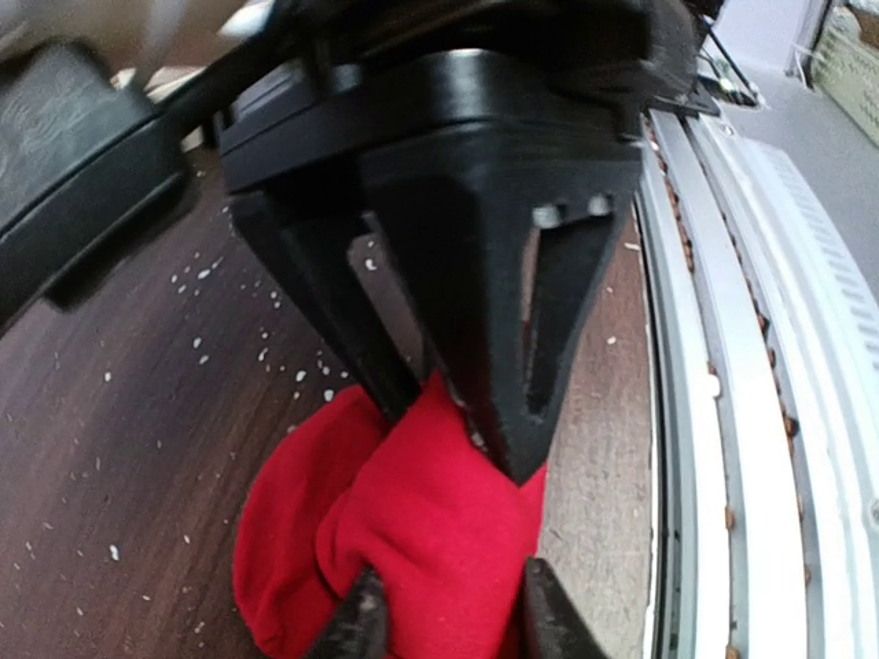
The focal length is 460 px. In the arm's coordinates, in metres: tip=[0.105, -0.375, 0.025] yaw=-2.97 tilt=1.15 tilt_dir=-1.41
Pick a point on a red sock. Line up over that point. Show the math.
Red sock: pixel (398, 529)
Where the gripper would land: (456, 578)
Offset right in the image ≈ -0.011 m
Offset up in the image ≈ 0.005 m
Image right, in the arm's axes = (cos(yaw), sin(yaw)) = (cos(-2.97), sin(-2.97)) = (-0.985, -0.171)
Image up, in the arm's axes = (-sin(yaw), cos(yaw)) = (0.171, -0.985)
Move = offset right × image right + offset up × image up = -0.011 × (-0.985, -0.171) + 0.005 × (0.171, -0.985) = (0.012, -0.003) m
Goal = tip + move = (0.105, -0.375) + (0.012, -0.003) = (0.117, -0.378) m
Length of the move = √(0.012² + (-0.003)²) = 0.012 m
Already lined up (within 0.02 m)? 0.012 < 0.02, so yes
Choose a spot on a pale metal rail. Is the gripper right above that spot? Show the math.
Pale metal rail: pixel (709, 412)
Where the gripper would land: (456, 578)
Offset right in the image ≈ 0.085 m
Offset up in the image ≈ 0.051 m
Image right, in the arm's axes = (cos(yaw), sin(yaw)) = (cos(-2.97), sin(-2.97)) = (-0.985, -0.171)
Image up, in the arm's axes = (-sin(yaw), cos(yaw)) = (0.171, -0.985)
Move = offset right × image right + offset up × image up = 0.085 × (-0.985, -0.171) + 0.051 × (0.171, -0.985) = (-0.075, -0.065) m
Goal = tip + move = (0.105, -0.375) + (-0.075, -0.065) = (0.030, -0.440) m
Length of the move = √((-0.075)² + (-0.065)²) = 0.099 m
Lined up (within 0.02 m)? 0.099 ≥ 0.02, so no
